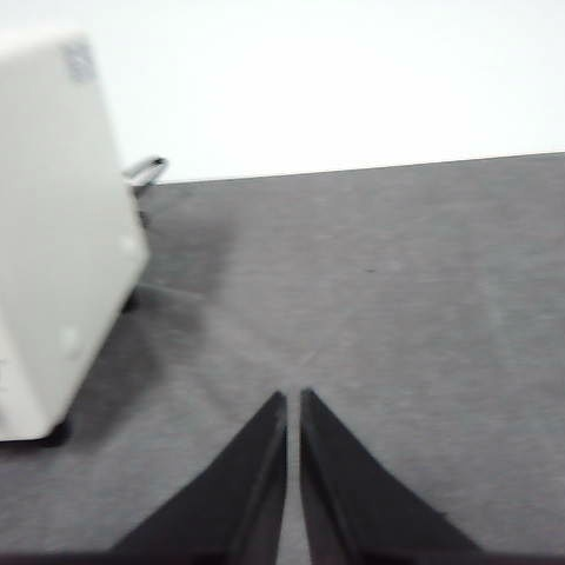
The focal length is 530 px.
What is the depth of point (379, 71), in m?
0.62
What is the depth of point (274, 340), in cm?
37.5
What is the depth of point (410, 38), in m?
0.60
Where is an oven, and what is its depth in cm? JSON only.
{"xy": [11, 237], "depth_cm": 23.8}
